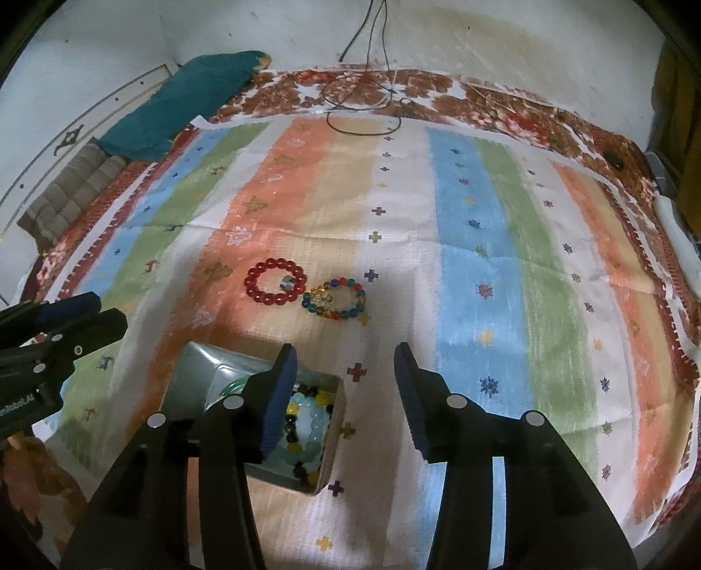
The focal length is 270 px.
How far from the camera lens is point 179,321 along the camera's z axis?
0.27m

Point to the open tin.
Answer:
(327, 461)

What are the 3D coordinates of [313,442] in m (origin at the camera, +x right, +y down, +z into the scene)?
(-0.031, 0.136, 0.208)

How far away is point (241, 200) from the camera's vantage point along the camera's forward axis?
391mm

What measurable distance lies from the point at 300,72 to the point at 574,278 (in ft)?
3.27

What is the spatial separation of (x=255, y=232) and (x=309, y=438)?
270mm

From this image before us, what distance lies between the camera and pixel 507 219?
0.36m

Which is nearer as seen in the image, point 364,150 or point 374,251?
point 374,251

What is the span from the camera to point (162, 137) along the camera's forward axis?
1.751 ft

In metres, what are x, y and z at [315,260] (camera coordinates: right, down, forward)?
(-0.041, -0.032, 0.325)

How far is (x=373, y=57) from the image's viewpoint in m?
0.67

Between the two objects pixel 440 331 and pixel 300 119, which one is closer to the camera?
pixel 440 331

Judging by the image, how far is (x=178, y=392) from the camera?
183 millimetres

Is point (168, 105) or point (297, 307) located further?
point (168, 105)

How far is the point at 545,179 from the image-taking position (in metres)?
0.44

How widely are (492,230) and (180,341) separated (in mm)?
429

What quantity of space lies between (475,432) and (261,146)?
58.6 cm

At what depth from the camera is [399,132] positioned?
1.675ft
